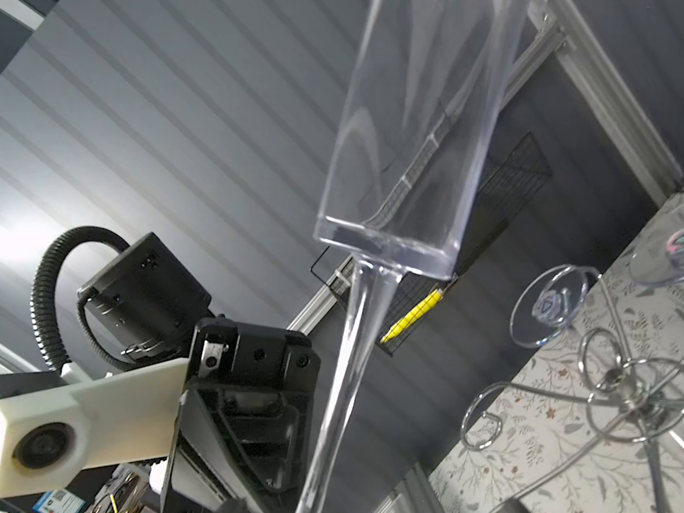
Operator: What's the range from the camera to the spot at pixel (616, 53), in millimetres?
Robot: Roughly 701 millimetres from the viewpoint.
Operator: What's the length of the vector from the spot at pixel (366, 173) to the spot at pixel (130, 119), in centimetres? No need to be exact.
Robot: Roughly 67 centimetres.
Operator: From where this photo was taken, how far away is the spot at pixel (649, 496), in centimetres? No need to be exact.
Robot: Looks like 45 centimetres.
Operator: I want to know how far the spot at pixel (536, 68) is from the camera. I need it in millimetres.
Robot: About 741 millimetres.
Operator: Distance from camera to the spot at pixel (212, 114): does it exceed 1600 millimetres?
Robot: No
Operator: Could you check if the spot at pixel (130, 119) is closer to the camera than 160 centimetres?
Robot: Yes
